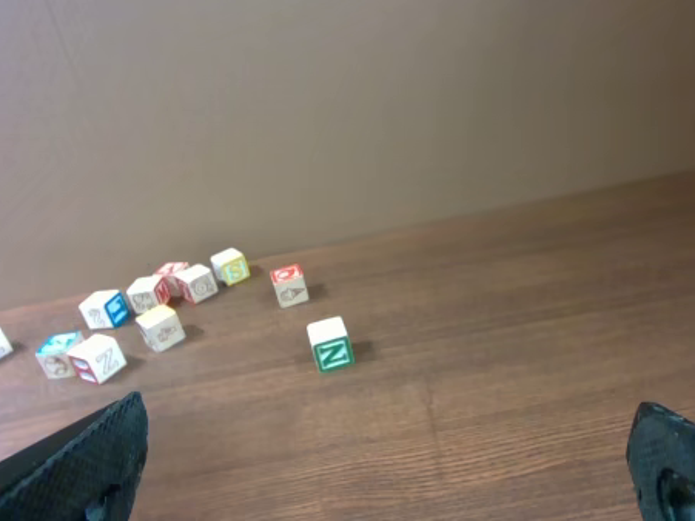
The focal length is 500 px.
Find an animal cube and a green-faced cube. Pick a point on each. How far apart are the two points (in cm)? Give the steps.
Animal cube: at (96, 356), depth: about 43.4 cm
Green-faced cube: at (325, 330), depth: about 40.9 cm
Difference in the image plane: about 20.6 cm
Depth difference = 43.4 - 40.9 = 2.5 cm
Distance = sqrt(difference in the image plane^2 + depth difference^2) = sqrt(20.6^2 + 2.5^2) = 20.8 cm
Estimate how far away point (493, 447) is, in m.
0.313
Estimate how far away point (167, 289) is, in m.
0.553
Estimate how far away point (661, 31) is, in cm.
58.0
